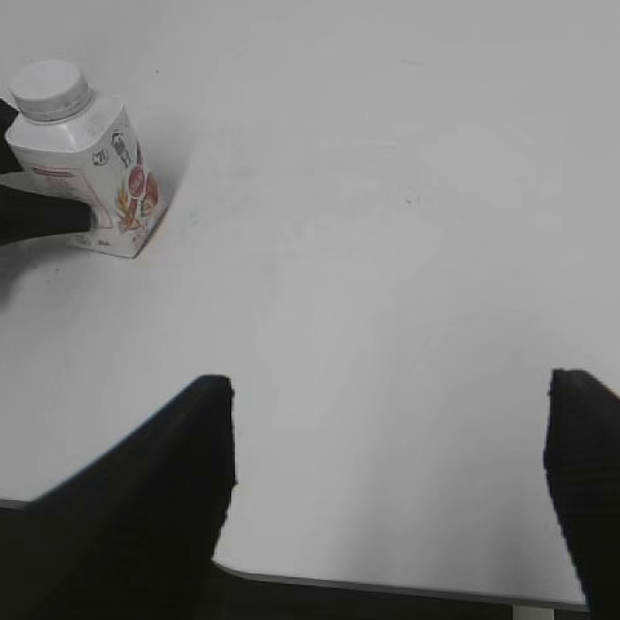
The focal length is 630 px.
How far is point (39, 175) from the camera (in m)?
0.387
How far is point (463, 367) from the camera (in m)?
0.399
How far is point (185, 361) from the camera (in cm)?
39.7
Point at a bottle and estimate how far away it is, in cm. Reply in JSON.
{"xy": [97, 175], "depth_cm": 39.0}
